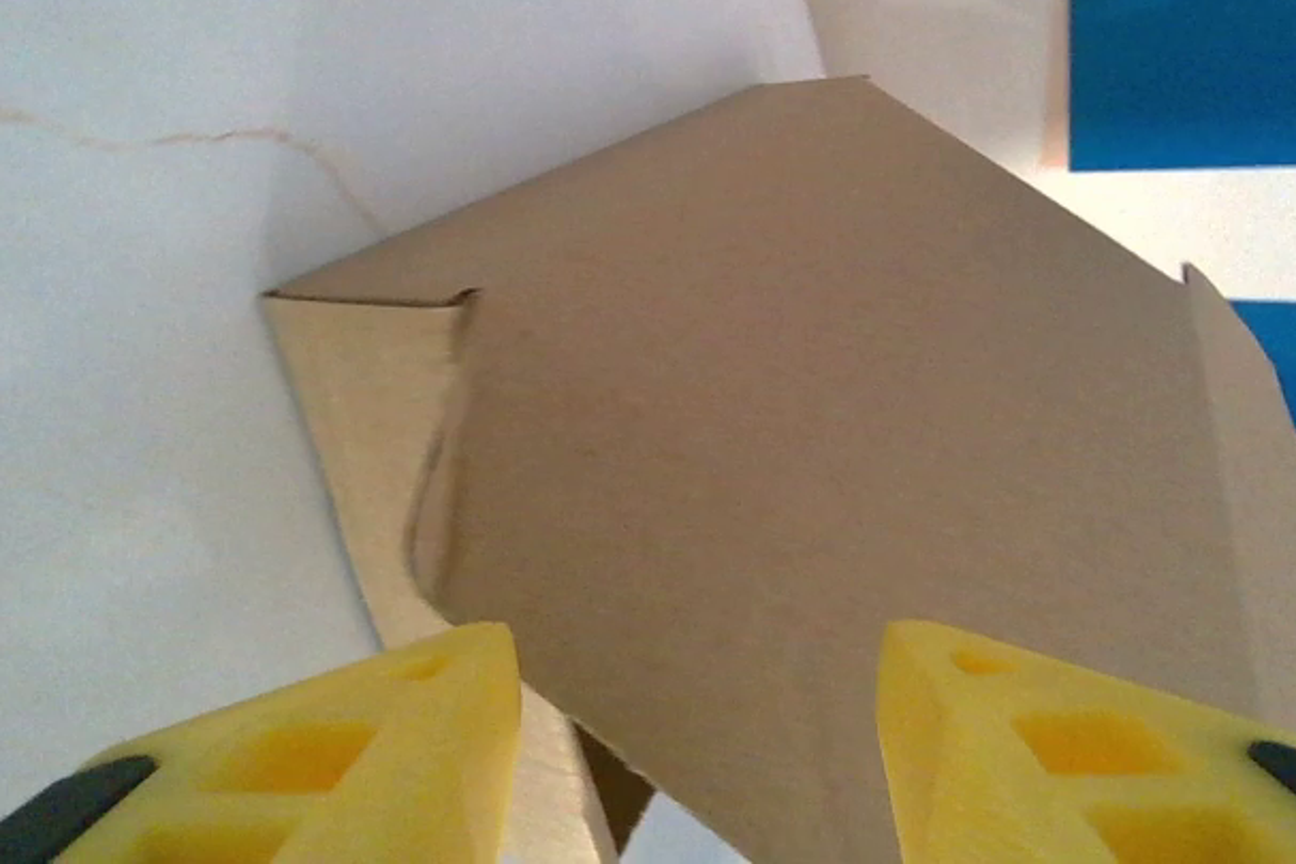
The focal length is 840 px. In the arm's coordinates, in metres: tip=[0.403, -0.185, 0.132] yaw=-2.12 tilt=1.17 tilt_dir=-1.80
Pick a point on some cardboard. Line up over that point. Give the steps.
Cardboard: pixel (808, 382)
Spot straight below the gripper: (77, 524)
Error right in the picture ≈ 0.090 m
Error up in the picture ≈ 0.014 m
Picture right, in the arm's axes = (cos(yaw), sin(yaw)) = (cos(-2.12), sin(-2.12)) = (-0.522, -0.853)
Picture up, in the arm's axes = (-sin(yaw), cos(yaw)) = (0.853, -0.522)
Move = error right · picture right + error up · picture up = 0.090 · (-0.522, -0.853) + 0.014 · (0.853, -0.522) = (-0.035, -0.084) m
Target = tip + move = (0.403, -0.185) + (-0.035, -0.084) = (0.368, -0.269) m
Distance to move = √((-0.035)² + (-0.084)²) = 0.091 m
Already lined up (within 0.02 m)? 0.091 ≥ 0.02, so no
